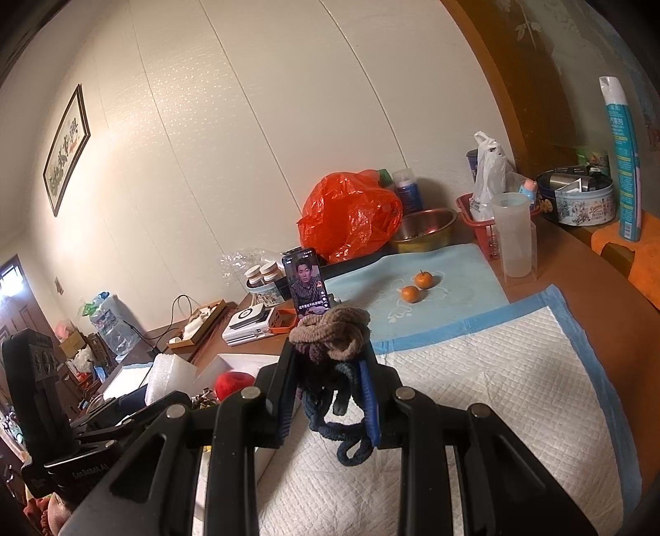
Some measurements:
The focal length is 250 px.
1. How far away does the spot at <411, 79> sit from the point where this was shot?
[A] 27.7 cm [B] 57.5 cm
B
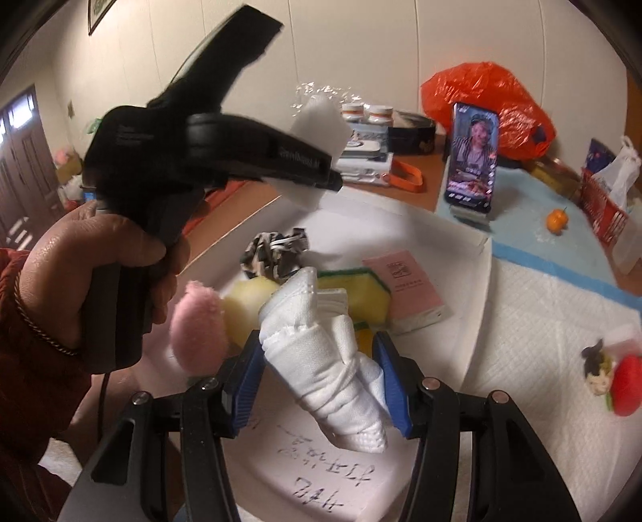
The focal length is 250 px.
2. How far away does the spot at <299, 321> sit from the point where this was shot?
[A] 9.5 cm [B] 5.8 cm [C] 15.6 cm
A
